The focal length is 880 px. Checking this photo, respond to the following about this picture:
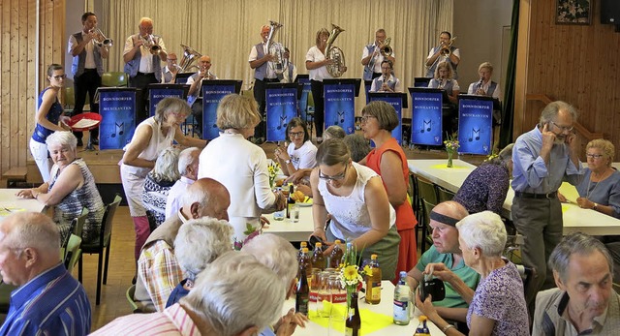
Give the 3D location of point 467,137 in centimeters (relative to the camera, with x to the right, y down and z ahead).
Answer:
(214, -42, 1201)

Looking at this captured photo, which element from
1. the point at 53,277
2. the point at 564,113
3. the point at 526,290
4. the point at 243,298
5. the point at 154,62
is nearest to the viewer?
the point at 243,298

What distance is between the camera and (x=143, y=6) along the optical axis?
1639cm

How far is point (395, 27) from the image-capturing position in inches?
687

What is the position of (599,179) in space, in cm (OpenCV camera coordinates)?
(233, 9, 711)

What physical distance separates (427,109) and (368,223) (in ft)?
23.9

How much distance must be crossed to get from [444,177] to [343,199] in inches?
134

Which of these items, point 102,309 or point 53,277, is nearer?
point 53,277

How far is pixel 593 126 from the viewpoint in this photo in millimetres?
13188

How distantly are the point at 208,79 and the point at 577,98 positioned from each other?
5.48m

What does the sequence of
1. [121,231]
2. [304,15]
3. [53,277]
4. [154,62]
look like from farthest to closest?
[304,15], [154,62], [121,231], [53,277]

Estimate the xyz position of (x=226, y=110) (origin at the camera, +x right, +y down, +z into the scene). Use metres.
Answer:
(-0.49, -0.33, 5.16)

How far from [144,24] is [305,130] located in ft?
14.5

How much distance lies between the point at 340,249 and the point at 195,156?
1.37m

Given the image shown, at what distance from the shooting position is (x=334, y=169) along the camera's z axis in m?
4.79

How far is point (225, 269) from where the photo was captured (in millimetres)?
2332

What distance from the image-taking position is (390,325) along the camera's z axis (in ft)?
13.2

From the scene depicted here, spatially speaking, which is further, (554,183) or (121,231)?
(121,231)

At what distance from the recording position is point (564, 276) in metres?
3.54

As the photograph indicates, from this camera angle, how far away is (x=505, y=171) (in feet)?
19.4

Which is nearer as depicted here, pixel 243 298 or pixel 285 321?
pixel 243 298

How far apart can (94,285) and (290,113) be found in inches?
203

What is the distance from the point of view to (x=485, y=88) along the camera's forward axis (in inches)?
500
